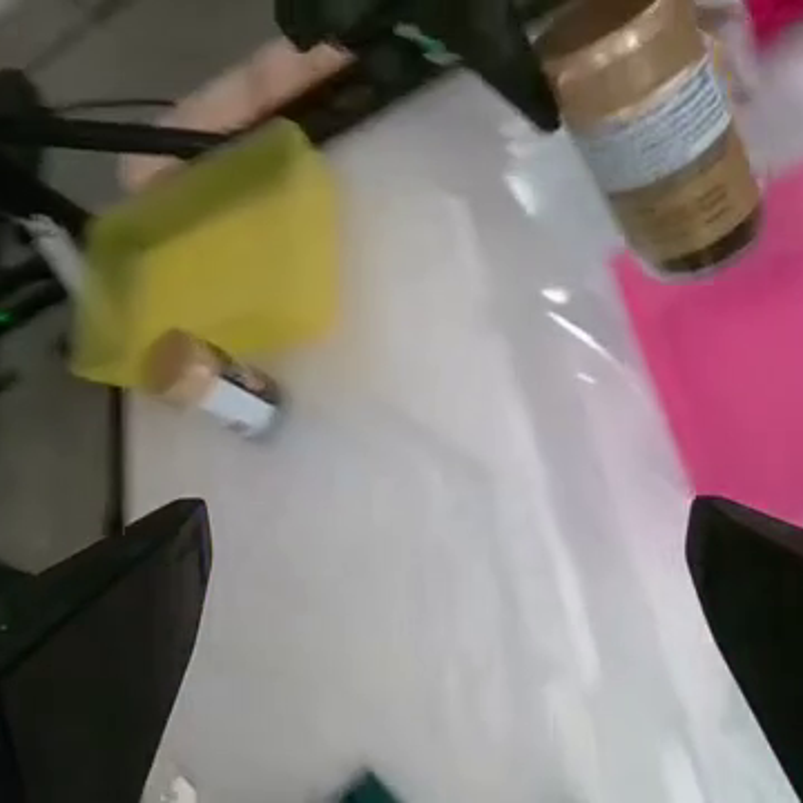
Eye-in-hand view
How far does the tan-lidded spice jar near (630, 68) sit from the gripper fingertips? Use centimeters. 21.3 cm
